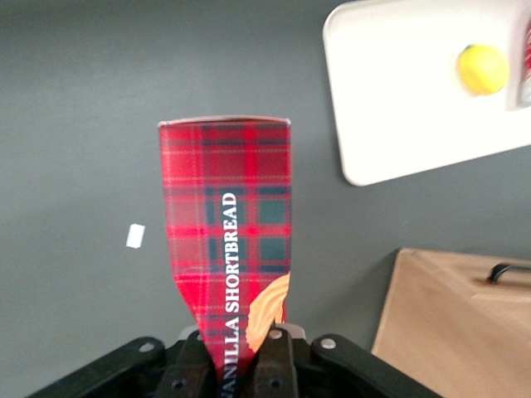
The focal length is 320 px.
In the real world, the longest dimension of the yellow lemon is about 8 centimetres.
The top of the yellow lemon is 5 centimetres above the table.
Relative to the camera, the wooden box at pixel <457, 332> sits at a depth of 42 centimetres.
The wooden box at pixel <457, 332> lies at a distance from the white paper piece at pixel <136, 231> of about 47 centimetres.
